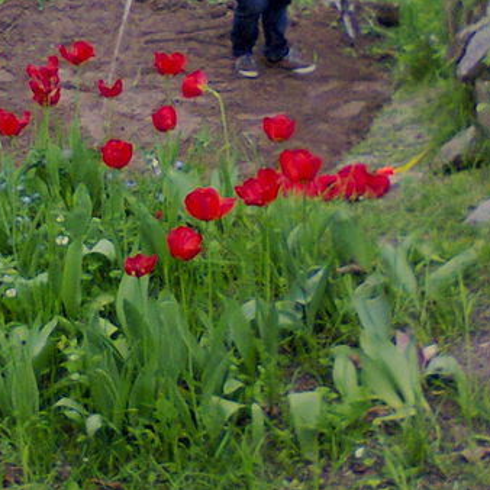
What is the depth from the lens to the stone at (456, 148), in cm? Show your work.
Opposite edges: (435, 167), (479, 133)
Physical size across the line of sight ≈ 22.7 cm
Size in pixels = sqrt((479 - 435)^2 + (167 - 133)^2) = 56 px
Focal length ≈ 1070 px
Distance from the camera = focal length * physical size / size in pixels = 1070 * 22.7 / 56 = 433.7 cm
